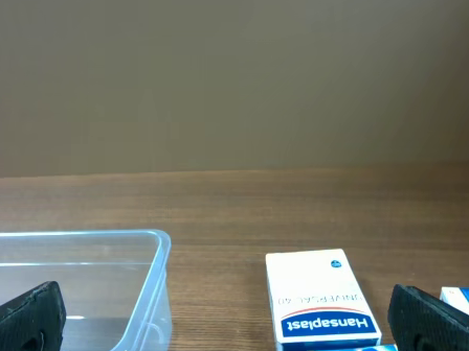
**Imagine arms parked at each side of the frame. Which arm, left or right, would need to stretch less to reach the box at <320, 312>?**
right

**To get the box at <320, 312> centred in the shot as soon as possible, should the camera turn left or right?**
right

